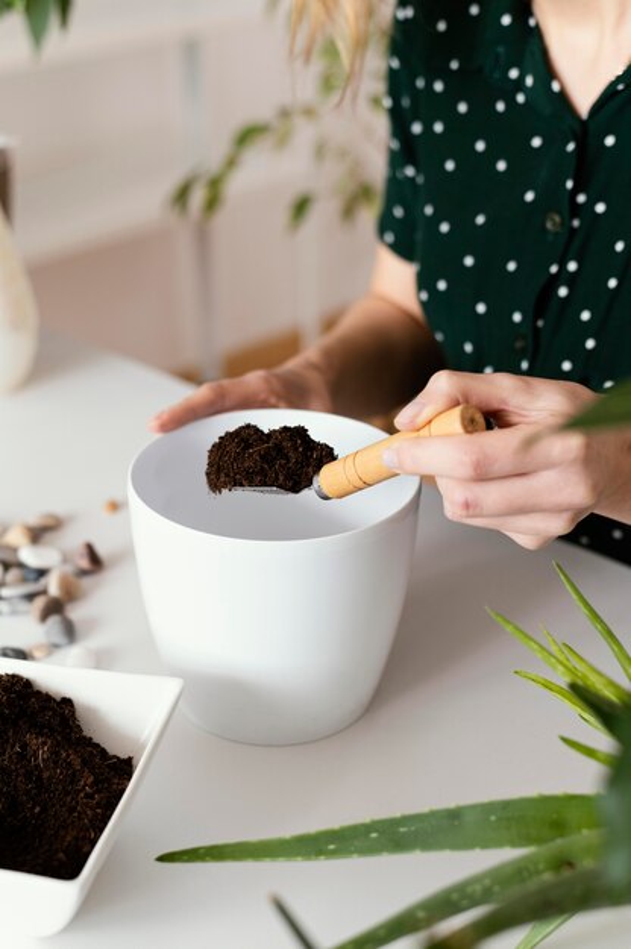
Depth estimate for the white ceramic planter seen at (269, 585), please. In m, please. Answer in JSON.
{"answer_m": 1.01}
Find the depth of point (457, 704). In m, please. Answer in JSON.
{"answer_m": 1.12}
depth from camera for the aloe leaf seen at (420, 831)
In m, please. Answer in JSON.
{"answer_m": 0.88}
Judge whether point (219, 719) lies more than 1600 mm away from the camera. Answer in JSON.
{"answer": false}
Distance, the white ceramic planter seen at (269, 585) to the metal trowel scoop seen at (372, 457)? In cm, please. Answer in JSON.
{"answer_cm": 9}
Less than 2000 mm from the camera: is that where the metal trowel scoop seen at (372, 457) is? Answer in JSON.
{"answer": true}
